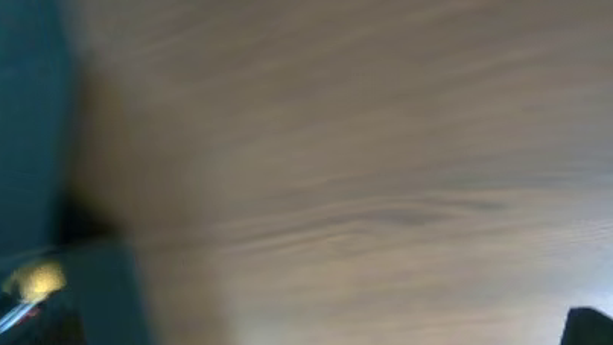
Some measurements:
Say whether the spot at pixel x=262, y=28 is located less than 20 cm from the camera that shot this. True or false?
False

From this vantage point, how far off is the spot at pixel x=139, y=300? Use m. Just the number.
0.42

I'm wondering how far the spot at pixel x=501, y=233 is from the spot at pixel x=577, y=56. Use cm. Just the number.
12

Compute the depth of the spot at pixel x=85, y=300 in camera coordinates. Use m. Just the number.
0.38

